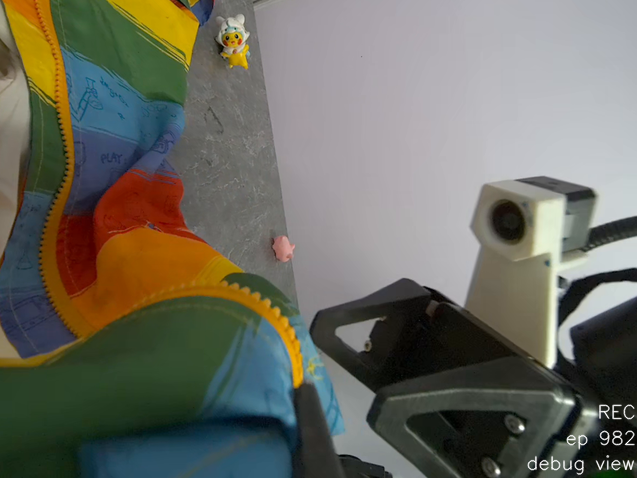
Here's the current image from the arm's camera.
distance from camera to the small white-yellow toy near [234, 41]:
493 mm
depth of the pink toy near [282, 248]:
622 mm
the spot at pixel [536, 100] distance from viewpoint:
648 mm
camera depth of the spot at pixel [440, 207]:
698 mm
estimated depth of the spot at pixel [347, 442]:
791 mm
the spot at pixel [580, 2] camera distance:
618 mm
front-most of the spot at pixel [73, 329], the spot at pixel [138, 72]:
the spot at pixel [73, 329]
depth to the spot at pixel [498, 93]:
659 mm
